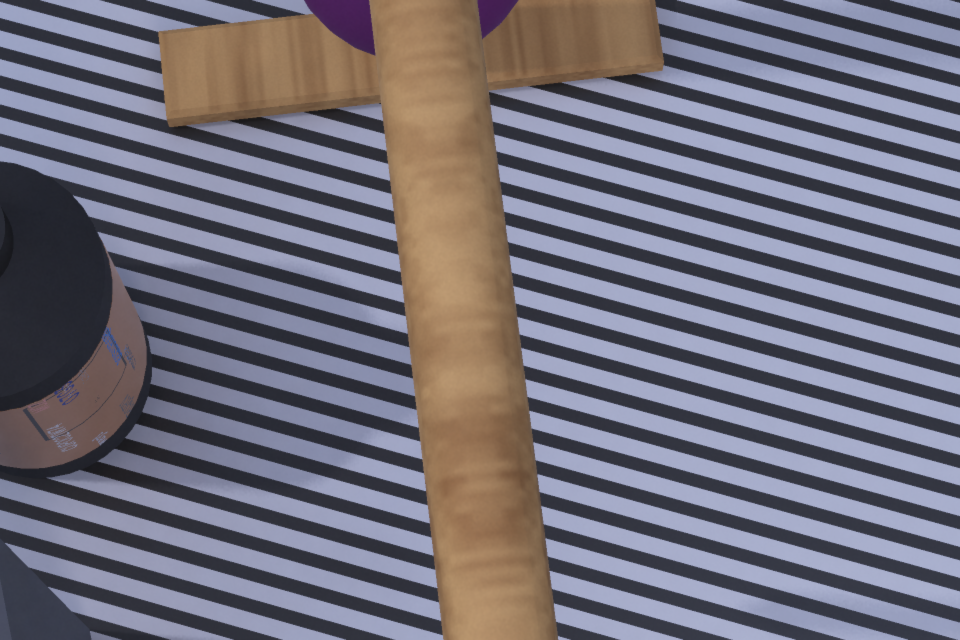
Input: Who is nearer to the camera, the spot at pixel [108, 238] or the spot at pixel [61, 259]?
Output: the spot at pixel [61, 259]
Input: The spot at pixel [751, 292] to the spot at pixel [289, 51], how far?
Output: 16.6 centimetres
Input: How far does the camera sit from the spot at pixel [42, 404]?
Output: 77.0 centimetres
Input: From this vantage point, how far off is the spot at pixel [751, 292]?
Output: 86.7 centimetres
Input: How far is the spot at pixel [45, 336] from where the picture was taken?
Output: 74.4 centimetres
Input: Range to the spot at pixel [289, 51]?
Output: 87.6 centimetres
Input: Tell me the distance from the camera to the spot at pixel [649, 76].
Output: 88.6 centimetres
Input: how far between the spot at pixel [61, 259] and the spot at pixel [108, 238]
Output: 12.8 centimetres
